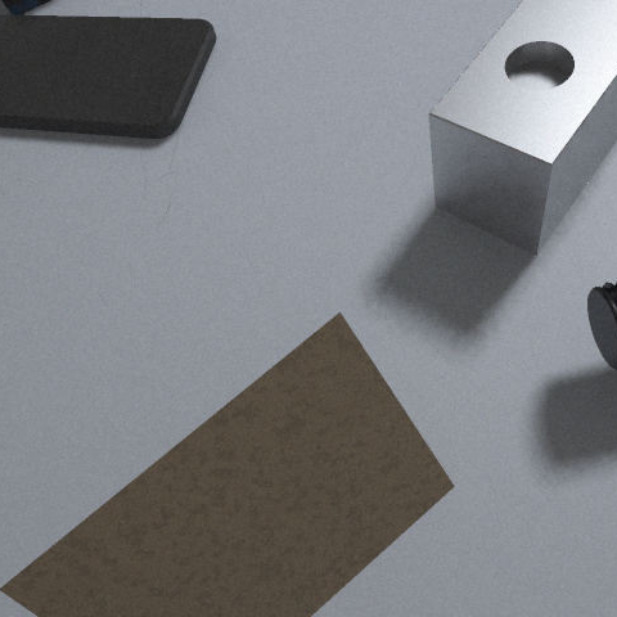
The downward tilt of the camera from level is 60 degrees.
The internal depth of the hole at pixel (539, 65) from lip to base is 8 millimetres.
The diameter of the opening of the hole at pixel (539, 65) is 21 millimetres.
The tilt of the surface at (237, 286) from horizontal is 0 degrees.
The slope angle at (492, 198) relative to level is 90 degrees.
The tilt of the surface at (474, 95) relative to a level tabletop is 0 degrees.
